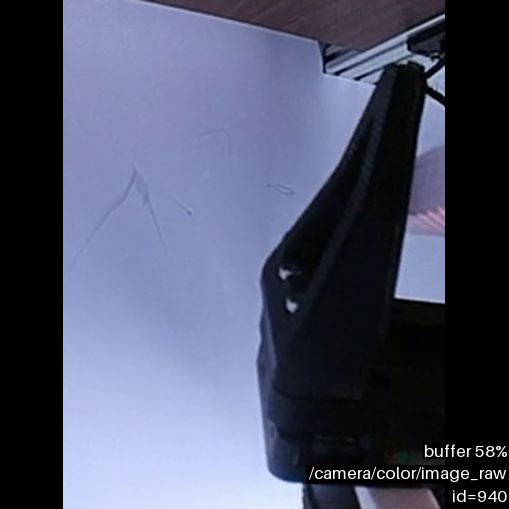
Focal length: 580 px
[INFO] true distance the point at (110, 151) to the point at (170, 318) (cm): 16
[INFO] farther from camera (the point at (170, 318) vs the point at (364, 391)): point at (170, 318)
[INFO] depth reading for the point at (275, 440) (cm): 13
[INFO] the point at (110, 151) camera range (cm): 49
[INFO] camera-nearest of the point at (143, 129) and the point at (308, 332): point at (308, 332)
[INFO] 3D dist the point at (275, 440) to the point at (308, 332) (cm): 3
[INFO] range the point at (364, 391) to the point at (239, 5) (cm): 41
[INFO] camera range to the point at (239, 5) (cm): 45
